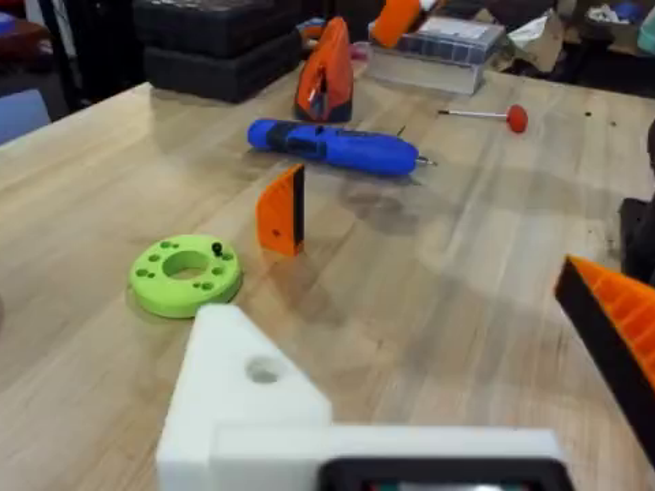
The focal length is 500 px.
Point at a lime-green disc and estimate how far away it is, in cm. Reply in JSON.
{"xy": [172, 292], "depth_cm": 38.3}
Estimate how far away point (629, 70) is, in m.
1.575
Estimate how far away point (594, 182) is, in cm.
58.9
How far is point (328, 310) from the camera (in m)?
0.401
